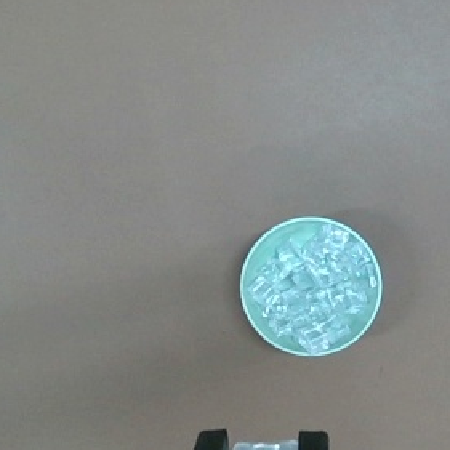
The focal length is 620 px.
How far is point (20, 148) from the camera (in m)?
0.625
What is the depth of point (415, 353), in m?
0.644
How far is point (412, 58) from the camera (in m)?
0.604
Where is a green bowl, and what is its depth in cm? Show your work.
Position in the image: (314, 335)
Endpoints: (241, 287), (381, 287)
Size in the image = 381 - 241 = 140 px
Actual size ~ 13.4 cm
Depth = focal length * actual size / size in the image = 620 * 13.4 / 140 = 59.3 cm
